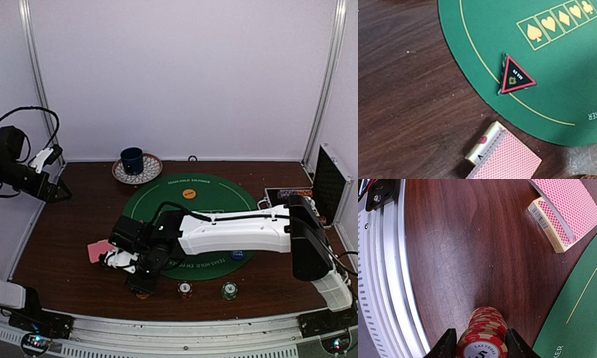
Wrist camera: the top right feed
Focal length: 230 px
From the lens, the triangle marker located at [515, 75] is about 0.35 m away.
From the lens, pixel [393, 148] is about 0.29 m away.
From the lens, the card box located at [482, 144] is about 0.30 m away.
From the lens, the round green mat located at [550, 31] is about 0.41 m away.
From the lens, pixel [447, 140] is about 0.31 m away.
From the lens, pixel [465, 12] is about 0.37 m away.
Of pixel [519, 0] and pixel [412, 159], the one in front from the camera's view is pixel [412, 159].
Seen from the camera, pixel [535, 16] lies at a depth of 0.41 m.
